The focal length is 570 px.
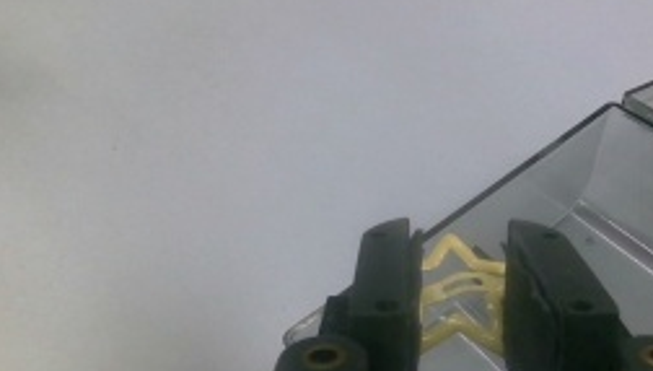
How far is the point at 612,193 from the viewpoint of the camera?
0.602 ft

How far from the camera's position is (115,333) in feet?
0.627

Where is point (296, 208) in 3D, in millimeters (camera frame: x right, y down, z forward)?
(-10, 9, 215)

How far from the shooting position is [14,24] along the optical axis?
343 millimetres

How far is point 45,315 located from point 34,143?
0.095m

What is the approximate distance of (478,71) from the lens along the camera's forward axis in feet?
0.833

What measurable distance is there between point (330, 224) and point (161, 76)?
5.13 inches

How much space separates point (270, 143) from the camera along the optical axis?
24.2cm

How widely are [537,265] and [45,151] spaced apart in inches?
9.27

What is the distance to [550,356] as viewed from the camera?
0.072 m

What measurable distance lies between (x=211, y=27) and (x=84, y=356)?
0.186 meters

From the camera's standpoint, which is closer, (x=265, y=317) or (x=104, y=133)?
(x=265, y=317)

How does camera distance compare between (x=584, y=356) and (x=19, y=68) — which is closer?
(x=584, y=356)

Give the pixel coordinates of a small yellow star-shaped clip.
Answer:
(470, 299)

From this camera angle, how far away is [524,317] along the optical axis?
83mm

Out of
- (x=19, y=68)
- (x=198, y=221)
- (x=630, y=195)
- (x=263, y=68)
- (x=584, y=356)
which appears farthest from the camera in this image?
(x=19, y=68)

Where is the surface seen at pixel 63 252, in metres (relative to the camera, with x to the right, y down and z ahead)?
(-0.094, 0.025, 0.219)

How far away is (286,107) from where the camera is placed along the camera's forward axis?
257 mm
